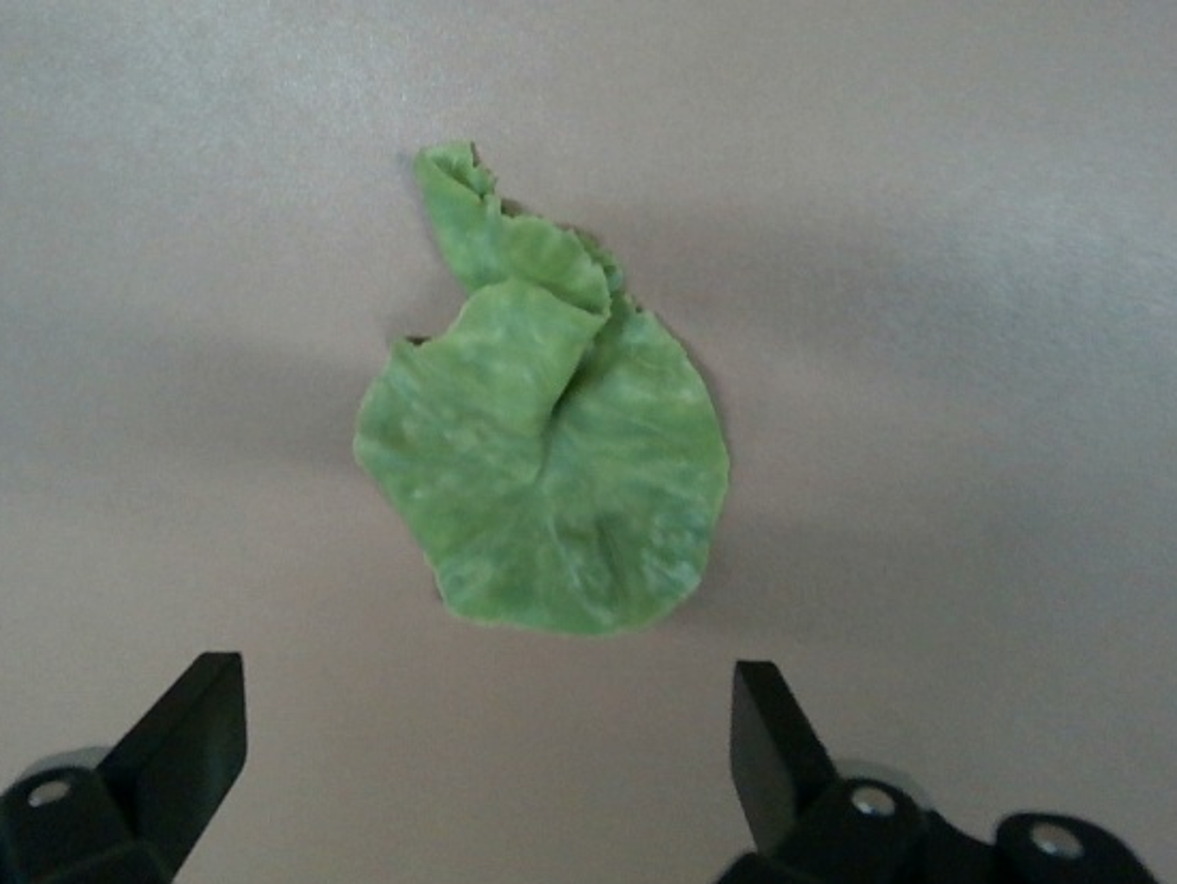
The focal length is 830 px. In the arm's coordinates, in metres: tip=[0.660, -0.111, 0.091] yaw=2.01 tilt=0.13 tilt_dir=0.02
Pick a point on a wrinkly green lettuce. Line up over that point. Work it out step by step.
Wrinkly green lettuce: at (542, 439)
Where the gripper would land: (523, 526)
Error right in the picture ≈ 0.006 m
Error up in the picture ≈ 0.028 m
Picture right, in the arm's axes = (cos(yaw), sin(yaw)) = (cos(2.01), sin(2.01)) = (-0.425, 0.905)
Picture up, in the arm's axes = (-sin(yaw), cos(yaw)) = (-0.905, -0.425)
Move = error right × picture right + error up × picture up = 0.006 × (-0.425, 0.905) + 0.028 × (-0.905, -0.425) = (-0.028, -0.006) m
New position = tip + move = (0.660, -0.111) + (-0.028, -0.006) = (0.632, -0.117) m
Distance to move = √((-0.028)² + (-0.006)²) = 0.029 m
Lined up to begin with (within 0.02 m)? 0.029 ≥ 0.02, so no
